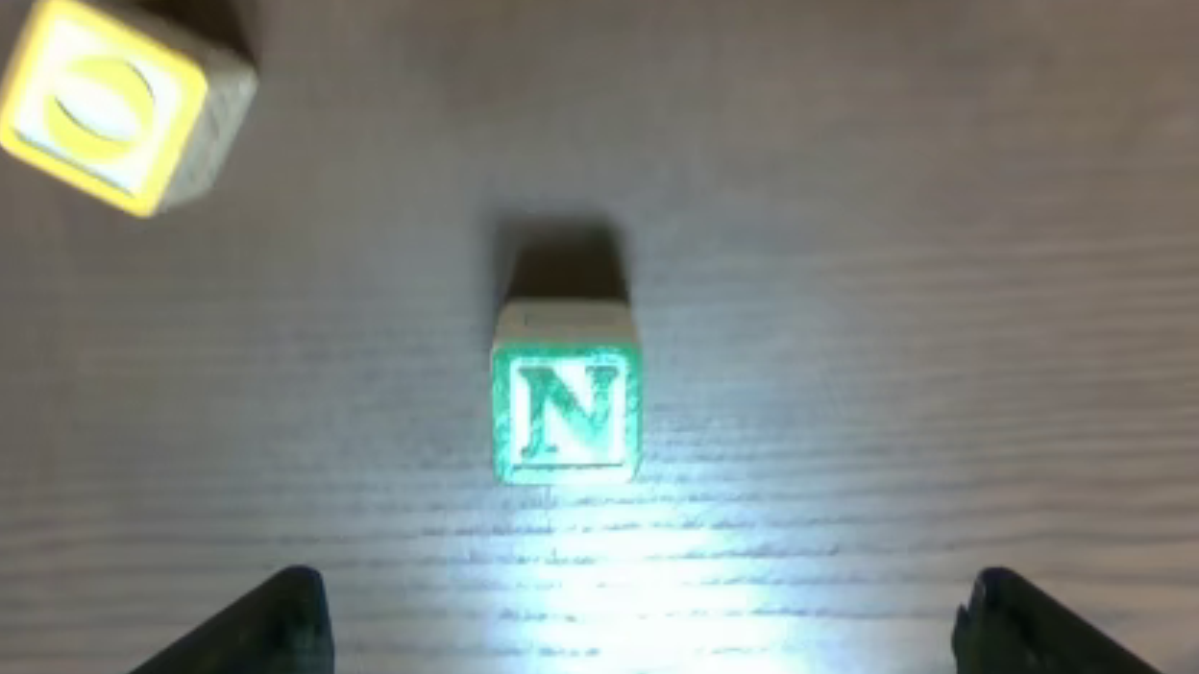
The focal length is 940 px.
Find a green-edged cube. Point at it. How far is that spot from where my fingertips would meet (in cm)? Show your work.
Where the fingertips would meet: at (629, 622), depth ≈ 9.5 cm
Green-edged cube: at (563, 352), depth ≈ 18.4 cm
Ahead = object depth - fingertip depth = 18.4 - 9.5 = 8.9 cm
Right of the fingertips ≈ -1.4 cm
Down from the fingertips ≈ -2.2 cm
Total distance = √(ahead² + right² + down²) = √(8.9² + (-1.4)² + (-2.2)²) = 9.3 cm
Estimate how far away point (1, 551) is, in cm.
21.6
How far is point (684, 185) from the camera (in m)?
0.208
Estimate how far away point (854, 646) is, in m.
0.241
